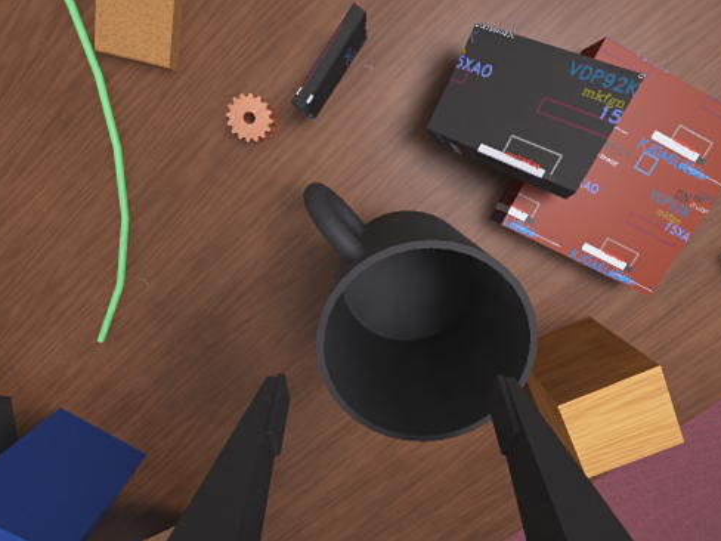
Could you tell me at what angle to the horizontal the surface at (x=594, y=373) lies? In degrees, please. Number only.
90
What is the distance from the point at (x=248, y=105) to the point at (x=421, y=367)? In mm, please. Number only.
174
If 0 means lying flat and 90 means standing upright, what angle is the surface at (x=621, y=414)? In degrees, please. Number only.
0
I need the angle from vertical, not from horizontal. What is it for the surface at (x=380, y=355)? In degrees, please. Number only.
0
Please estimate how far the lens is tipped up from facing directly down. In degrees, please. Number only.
17
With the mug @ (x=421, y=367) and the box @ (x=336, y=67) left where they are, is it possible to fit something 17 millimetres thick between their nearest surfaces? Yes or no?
yes
